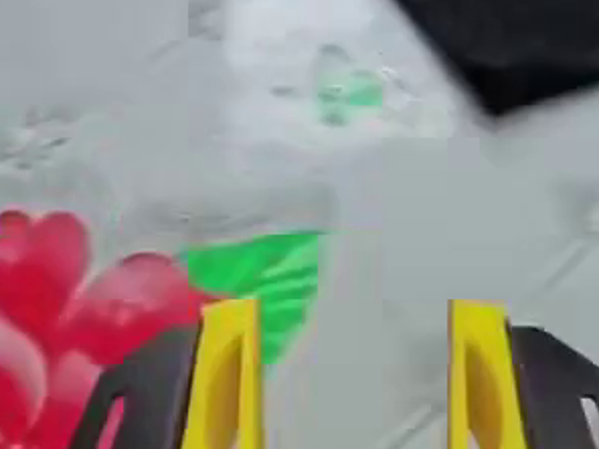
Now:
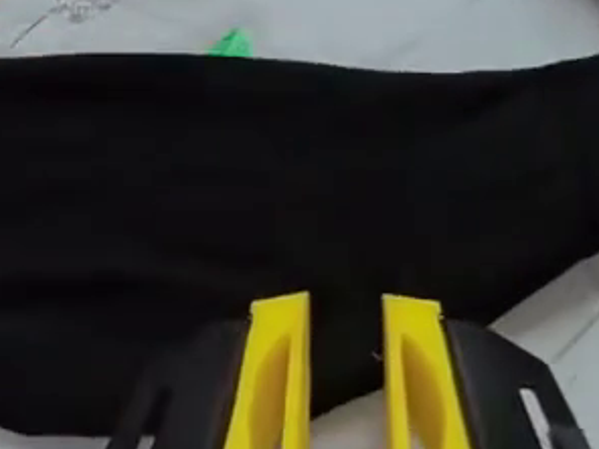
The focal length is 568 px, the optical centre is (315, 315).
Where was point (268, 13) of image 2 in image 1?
out of view
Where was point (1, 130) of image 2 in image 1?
out of view
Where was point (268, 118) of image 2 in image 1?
out of view
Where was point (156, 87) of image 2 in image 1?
out of view
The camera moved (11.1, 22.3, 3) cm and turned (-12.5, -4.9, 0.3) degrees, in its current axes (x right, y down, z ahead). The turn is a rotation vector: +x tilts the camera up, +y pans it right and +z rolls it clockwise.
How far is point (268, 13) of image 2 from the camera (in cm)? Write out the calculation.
Match in image 1: out of view, so can't triangulate
Estimated depth: about 22.2 cm
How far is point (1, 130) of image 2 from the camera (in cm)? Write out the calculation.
Match in image 1: out of view, so can't triangulate
Estimated depth: about 20.7 cm
